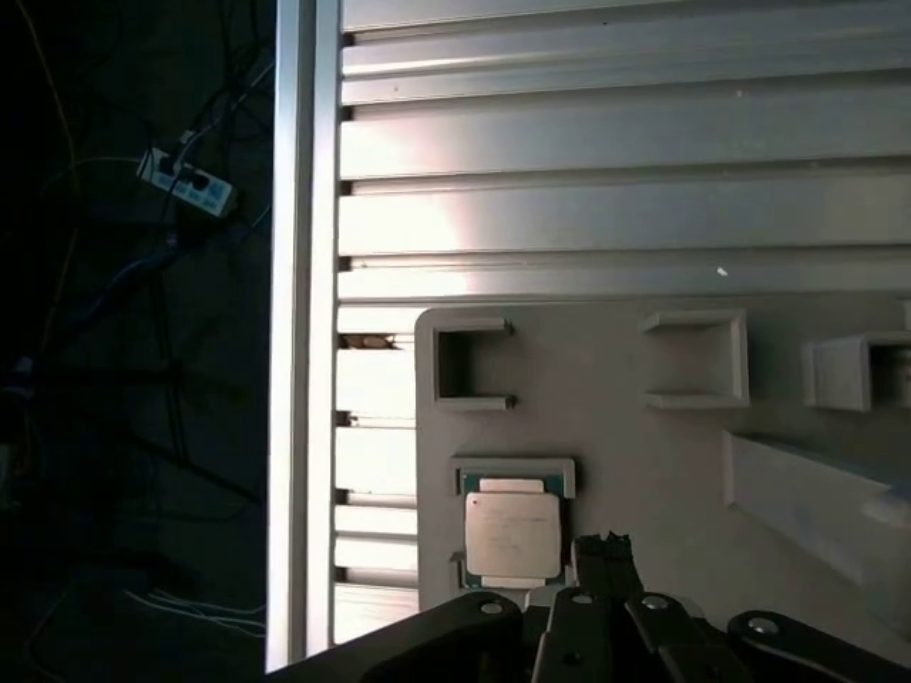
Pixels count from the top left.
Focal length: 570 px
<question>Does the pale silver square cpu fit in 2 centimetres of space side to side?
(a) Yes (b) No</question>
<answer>b</answer>
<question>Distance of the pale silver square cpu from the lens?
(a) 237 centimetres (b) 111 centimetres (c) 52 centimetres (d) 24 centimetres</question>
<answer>d</answer>
